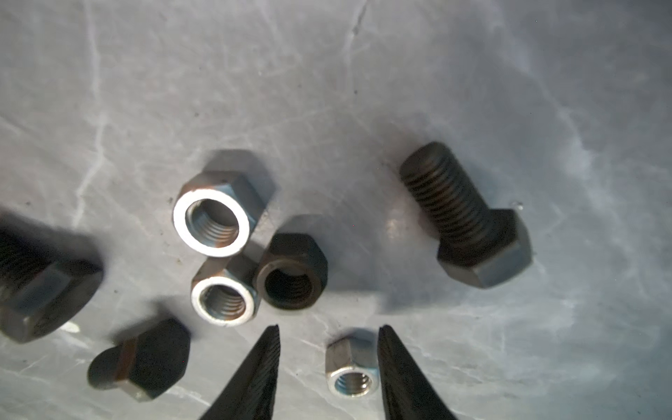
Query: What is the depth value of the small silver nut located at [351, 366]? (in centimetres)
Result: 10.1
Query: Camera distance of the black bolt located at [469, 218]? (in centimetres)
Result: 6.7
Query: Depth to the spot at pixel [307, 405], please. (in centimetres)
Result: 13.5
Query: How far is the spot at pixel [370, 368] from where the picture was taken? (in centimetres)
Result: 10.4
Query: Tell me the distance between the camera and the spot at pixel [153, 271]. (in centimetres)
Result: 9.5
